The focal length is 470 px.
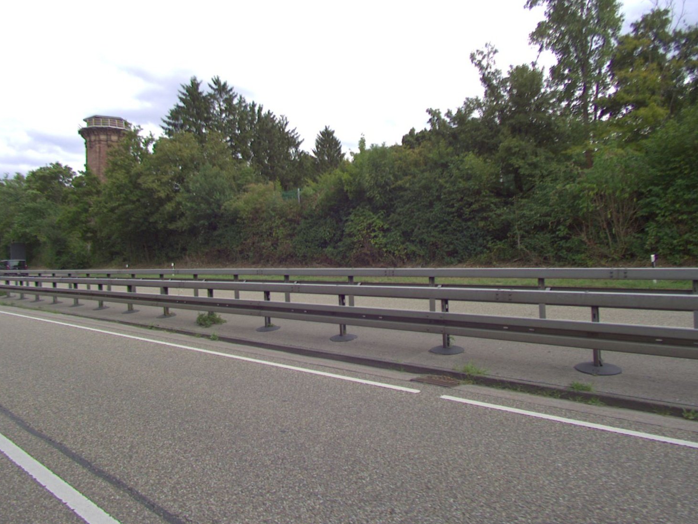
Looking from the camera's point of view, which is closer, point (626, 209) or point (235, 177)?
point (626, 209)

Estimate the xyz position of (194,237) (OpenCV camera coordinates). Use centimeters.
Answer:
(-1448, -224, 4361)

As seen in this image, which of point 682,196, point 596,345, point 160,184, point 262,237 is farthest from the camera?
point 160,184

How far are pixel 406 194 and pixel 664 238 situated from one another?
12314 millimetres

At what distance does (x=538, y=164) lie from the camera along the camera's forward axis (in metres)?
24.3

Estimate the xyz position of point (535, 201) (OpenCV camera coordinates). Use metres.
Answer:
(9.27, -2.93, 24.27)

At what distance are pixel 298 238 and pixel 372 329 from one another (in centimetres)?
2481

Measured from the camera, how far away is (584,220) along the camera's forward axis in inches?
885

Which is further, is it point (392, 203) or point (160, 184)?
point (160, 184)

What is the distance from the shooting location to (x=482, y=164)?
79.0 ft

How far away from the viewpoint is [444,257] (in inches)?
1010

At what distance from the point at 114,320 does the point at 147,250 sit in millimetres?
37938

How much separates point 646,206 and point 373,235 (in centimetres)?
1349

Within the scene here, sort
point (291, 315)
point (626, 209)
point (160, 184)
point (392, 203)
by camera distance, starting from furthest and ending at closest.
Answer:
point (160, 184), point (392, 203), point (626, 209), point (291, 315)

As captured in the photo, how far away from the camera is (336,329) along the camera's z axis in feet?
29.9

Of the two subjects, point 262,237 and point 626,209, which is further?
point 262,237

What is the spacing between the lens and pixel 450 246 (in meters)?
25.6

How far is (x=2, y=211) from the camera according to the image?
242 ft

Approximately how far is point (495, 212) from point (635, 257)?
20.1ft

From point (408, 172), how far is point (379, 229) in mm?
3796

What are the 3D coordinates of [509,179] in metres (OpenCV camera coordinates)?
(9.31, -4.65, 28.28)

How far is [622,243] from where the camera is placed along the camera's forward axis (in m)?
21.0

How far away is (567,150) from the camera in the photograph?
2575 cm
